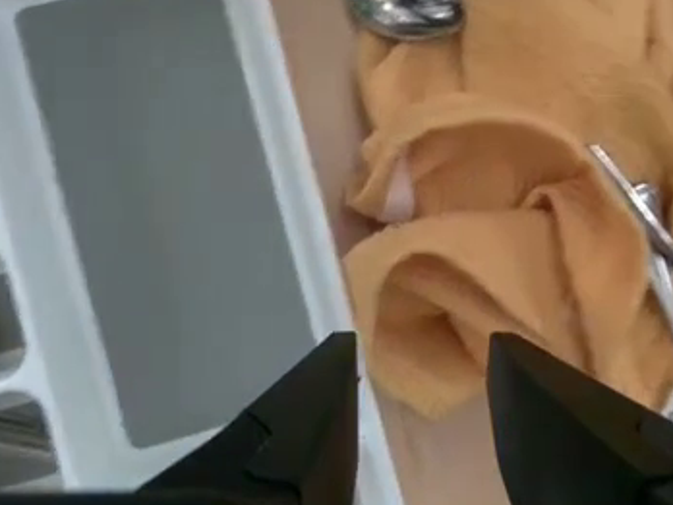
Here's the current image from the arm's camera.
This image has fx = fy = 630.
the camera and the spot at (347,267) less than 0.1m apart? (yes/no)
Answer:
no
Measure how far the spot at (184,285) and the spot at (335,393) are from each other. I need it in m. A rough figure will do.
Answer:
Roughly 0.23m in a straight line.
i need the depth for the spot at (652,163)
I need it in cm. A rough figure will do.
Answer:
Depth: 28cm.
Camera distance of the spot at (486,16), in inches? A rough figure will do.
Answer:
I'd estimate 11in.
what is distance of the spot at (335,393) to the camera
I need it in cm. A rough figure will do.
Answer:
Roughly 8cm from the viewpoint.
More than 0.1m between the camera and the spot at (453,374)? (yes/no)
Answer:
yes
